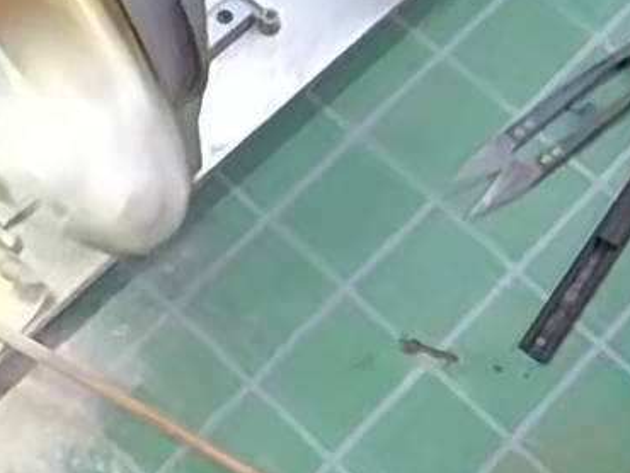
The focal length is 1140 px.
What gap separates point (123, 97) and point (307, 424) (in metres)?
0.168

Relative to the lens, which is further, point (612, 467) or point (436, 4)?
point (436, 4)

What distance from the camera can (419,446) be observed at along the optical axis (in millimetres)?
389

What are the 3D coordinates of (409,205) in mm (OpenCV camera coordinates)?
(34, -11, 419)

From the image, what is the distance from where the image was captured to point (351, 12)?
0.423 meters

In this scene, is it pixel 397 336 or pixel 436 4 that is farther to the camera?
pixel 436 4

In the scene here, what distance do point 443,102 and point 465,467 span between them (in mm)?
138

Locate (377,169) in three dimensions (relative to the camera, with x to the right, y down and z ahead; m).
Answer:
(0.023, -0.025, 0.425)

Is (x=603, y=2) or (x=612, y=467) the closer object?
(x=612, y=467)

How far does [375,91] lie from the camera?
43.7 cm

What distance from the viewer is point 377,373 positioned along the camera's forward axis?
39.7 centimetres

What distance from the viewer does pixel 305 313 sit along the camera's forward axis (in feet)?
1.320

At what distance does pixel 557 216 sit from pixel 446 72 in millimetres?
70

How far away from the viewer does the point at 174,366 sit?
1.291 ft

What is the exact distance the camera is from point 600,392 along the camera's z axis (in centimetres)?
39.9

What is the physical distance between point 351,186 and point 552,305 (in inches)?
3.29

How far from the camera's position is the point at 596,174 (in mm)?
427

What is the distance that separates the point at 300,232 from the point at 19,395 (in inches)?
4.49

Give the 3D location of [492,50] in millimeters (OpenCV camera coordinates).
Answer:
(69, -72, 446)

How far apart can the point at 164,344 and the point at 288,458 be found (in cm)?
5.9

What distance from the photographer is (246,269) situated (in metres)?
0.407
